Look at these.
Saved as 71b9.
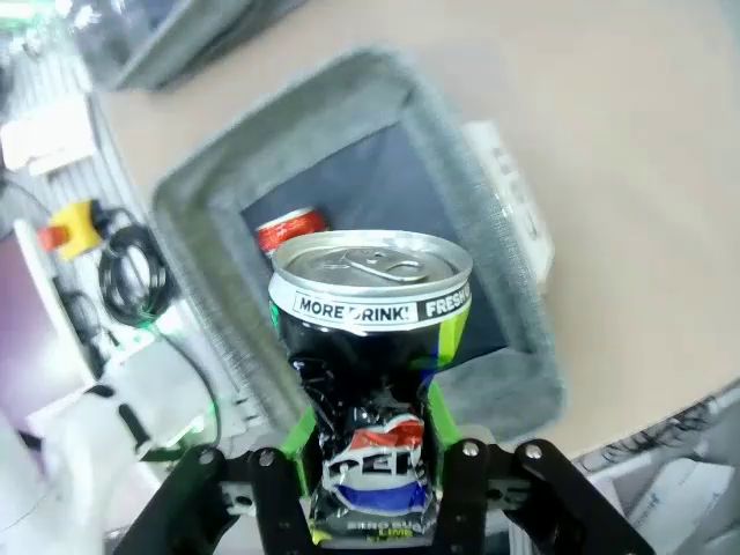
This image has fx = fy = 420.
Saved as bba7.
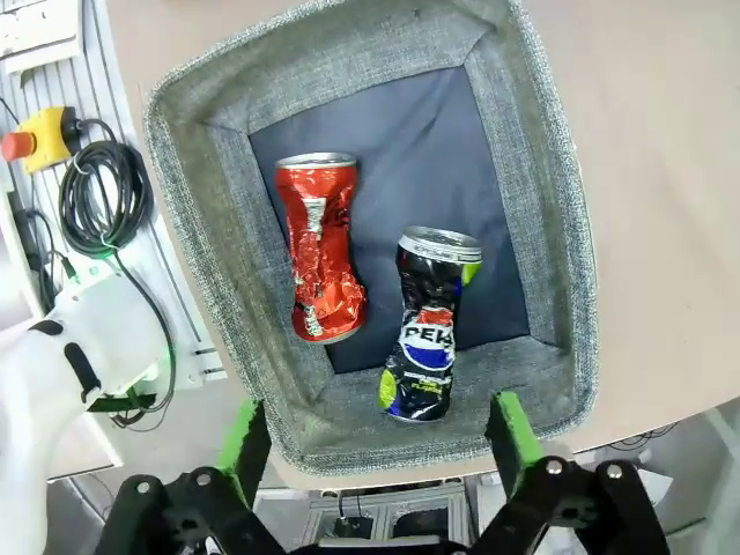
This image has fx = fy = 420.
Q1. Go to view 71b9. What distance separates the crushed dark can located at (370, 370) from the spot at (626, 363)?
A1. 31.7 centimeters.

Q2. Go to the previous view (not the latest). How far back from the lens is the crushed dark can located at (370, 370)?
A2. 11.0 centimeters.

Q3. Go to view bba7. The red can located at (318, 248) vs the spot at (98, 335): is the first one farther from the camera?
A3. No.

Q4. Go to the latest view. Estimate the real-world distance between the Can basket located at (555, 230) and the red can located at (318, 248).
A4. 15.1 centimeters.

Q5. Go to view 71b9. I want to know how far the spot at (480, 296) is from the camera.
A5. 32.4 centimeters.

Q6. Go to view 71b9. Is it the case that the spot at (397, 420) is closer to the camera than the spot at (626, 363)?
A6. Yes.

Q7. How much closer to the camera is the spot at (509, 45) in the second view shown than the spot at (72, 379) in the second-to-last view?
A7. 39.5 centimeters.

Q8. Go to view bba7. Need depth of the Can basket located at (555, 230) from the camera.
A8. 24.2 centimeters.

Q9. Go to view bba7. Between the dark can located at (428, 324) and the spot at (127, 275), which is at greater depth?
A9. The spot at (127, 275).

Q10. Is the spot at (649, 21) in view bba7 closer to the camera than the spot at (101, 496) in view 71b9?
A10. Yes.

